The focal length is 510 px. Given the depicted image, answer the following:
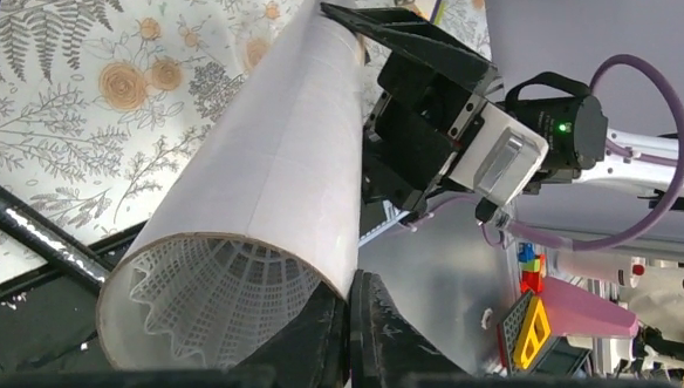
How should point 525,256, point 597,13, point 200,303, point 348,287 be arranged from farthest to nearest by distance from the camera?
point 525,256, point 597,13, point 200,303, point 348,287

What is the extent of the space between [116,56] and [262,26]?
15.9 cm

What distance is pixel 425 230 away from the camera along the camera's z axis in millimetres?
758

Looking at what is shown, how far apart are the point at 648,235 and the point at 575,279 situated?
358mm

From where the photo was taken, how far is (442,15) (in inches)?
27.77

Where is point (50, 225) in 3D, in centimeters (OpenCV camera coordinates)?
(-21.7, 2.4, 38.2)

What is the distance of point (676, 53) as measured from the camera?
70.7cm

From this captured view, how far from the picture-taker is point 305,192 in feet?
0.435

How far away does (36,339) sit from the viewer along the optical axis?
39.2cm

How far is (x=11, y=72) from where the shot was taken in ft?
1.235

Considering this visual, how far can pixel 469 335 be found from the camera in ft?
2.854

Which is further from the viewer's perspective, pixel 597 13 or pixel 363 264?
pixel 597 13

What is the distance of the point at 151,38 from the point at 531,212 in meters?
0.732

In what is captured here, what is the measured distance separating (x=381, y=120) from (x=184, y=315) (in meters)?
0.274

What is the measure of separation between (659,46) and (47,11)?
2.496 ft

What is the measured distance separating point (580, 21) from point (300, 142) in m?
0.774

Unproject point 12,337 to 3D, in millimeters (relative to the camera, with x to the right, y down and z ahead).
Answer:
(-248, 108, 380)

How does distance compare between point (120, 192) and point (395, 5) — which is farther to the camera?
point (395, 5)

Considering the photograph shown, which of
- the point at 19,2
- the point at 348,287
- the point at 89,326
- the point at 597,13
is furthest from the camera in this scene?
the point at 597,13

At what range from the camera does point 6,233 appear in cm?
37.6

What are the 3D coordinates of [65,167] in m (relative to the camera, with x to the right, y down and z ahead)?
(-0.217, -0.021, 0.404)

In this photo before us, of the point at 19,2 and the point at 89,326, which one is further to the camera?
the point at 89,326

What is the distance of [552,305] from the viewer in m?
0.971
